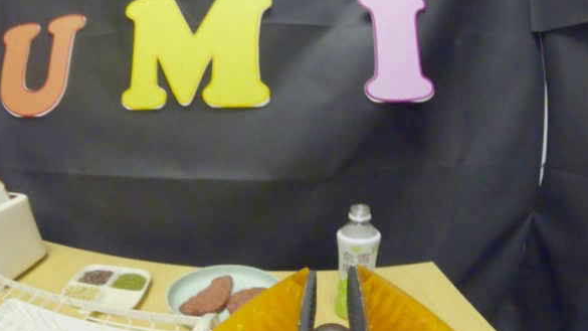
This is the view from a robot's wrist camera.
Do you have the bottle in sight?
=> yes
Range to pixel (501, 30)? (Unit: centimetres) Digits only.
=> 62.8
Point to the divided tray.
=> (109, 284)
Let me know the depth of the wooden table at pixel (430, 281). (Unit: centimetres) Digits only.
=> 53.6
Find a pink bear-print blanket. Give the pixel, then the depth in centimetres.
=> not visible
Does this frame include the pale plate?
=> yes
